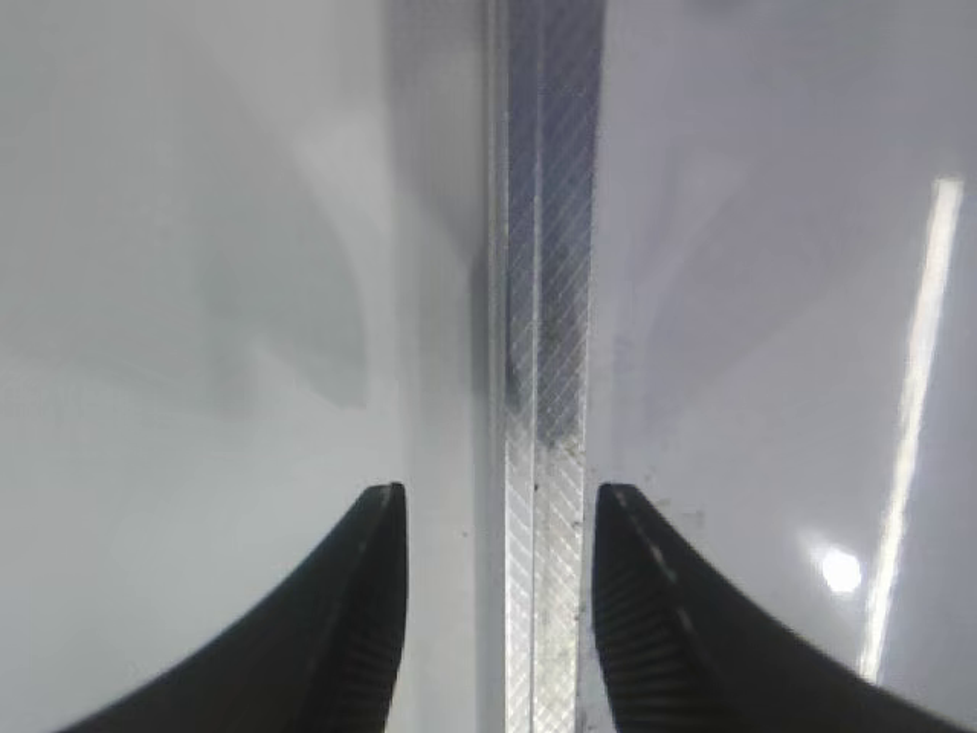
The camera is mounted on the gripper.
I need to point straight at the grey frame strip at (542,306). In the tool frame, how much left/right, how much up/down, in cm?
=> right 0.8 cm, then up 3.0 cm
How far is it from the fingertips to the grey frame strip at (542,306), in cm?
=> 5.1 cm
